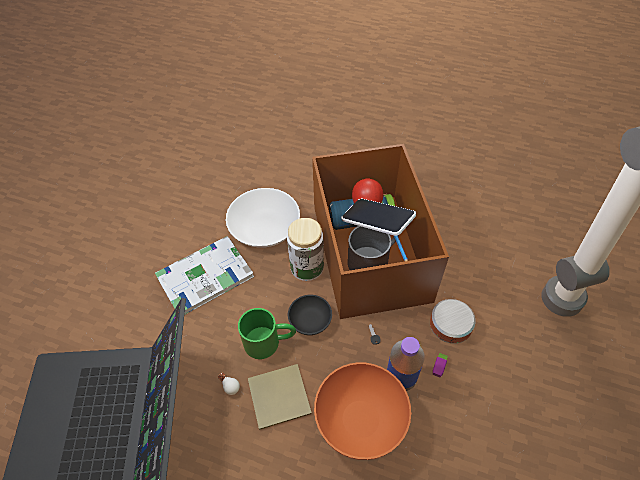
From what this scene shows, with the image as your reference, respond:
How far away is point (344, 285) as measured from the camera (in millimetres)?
960

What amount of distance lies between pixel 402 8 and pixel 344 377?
131.4cm

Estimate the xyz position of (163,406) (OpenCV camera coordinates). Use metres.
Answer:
(-0.241, 0.256, 0.802)

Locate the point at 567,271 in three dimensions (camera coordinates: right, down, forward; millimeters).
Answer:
(466, 59, 981)

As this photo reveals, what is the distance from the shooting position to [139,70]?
156.9 cm

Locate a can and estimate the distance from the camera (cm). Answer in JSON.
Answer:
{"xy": [452, 321], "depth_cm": 101.9}

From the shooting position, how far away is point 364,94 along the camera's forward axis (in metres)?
1.484

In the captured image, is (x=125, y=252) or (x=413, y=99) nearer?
(x=125, y=252)

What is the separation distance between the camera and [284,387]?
0.976m

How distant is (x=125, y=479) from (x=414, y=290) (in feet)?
2.019

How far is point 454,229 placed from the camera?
3.921ft

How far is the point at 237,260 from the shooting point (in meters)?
1.136

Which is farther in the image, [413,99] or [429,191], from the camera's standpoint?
[413,99]

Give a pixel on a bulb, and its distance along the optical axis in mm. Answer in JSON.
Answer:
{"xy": [229, 384], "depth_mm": 957}

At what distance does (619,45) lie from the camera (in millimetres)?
1600

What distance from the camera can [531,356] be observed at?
101.0cm

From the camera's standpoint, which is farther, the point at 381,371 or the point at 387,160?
the point at 387,160

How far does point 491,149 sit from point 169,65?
38.40 inches

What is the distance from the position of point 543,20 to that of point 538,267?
98.2cm
